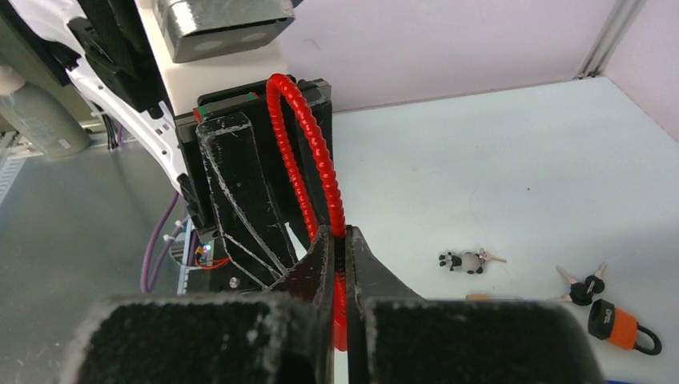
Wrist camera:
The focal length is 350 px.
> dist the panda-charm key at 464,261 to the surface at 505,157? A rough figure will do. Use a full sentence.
Measured point to point, the panda-charm key at 464,261 and the surface at 505,157 are 23cm apart.
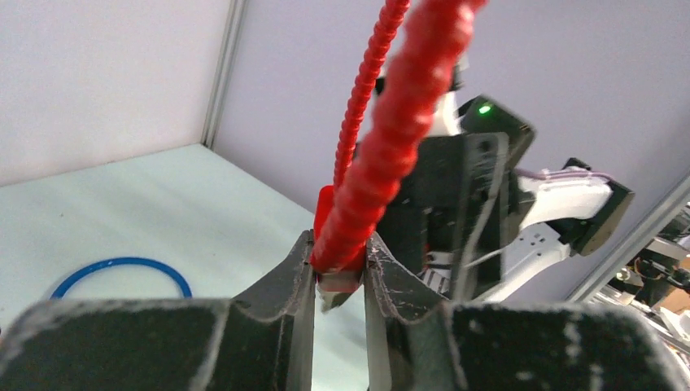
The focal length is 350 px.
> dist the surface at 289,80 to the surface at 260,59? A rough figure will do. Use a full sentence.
Measured point to point, the surface at 289,80 and the surface at 260,59 are 10cm apart.
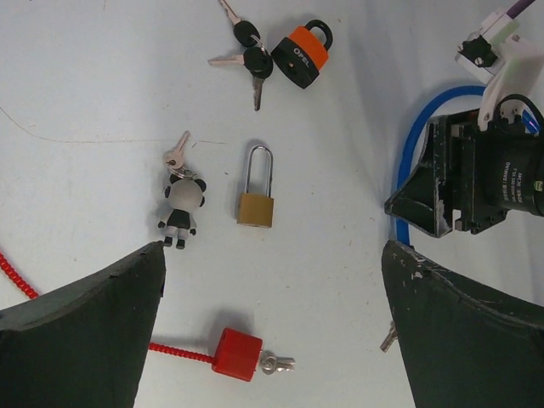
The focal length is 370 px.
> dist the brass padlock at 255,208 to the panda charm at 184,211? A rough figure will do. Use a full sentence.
Measured point to point, the brass padlock at 255,208 and the panda charm at 184,211 are 6cm apart.
